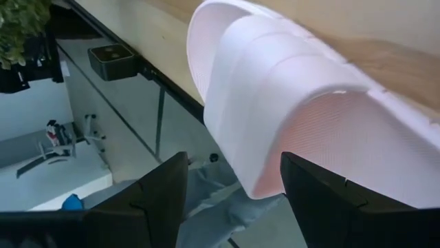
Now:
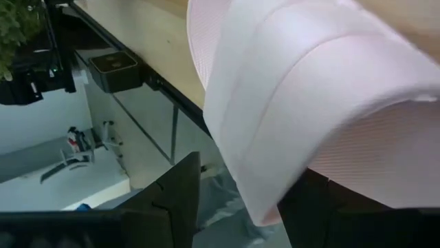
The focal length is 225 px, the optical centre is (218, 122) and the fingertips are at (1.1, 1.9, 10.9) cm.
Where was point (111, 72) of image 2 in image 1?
[109, 62]
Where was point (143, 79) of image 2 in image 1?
[137, 70]
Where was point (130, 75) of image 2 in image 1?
[126, 65]
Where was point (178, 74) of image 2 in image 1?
[171, 65]
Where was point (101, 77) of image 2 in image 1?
[100, 66]
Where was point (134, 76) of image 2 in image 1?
[130, 66]
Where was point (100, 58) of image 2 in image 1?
[99, 49]
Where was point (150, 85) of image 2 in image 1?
[145, 74]
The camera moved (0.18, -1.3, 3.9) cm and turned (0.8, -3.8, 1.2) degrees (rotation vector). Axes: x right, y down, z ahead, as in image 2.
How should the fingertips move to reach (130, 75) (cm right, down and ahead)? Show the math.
Same point in image 1: (126, 65)
Lens distortion: small, but there's too little parallax to triangulate reliably
Depth ~ 25.9 cm
Right of the camera = (x - centre x) * depth / focal length = (130 - 218) * 25.9 / 225 = -10.1 cm
Down from the camera = (y - centre y) * depth / focal length = (75 - 122) * 25.9 / 225 = -5.4 cm
Offset = (right, down, depth) - fingertips = (-10.1, -5.4, 25.9) - (1.1, 1.9, 10.9) = (-11.2, -7.3, 15.0) cm
Would the fingertips close on that exact spot? no
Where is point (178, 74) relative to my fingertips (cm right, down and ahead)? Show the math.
Same point in image 1: (171, 65)
Lens distortion: small
Without the rotation = (171, 65) rotated by (-0.8, 3.8, -1.2) degrees = (185, 70)
Shift in x = 185 - 178 = 7 px, too small to triangulate
Depth ~ 22.7 cm
Right of the camera = (x - centre x) * depth / focal length = (178 - 218) * 22.7 / 225 = -4.0 cm
Down from the camera = (y - centre y) * depth / focal length = (74 - 122) * 22.7 / 225 = -4.8 cm
Offset = (right, down, depth) - fingertips = (-4.0, -4.8, 22.7) - (1.1, 1.9, 10.9) = (-5.1, -6.7, 11.8) cm
Would the fingertips close on that exact spot? no
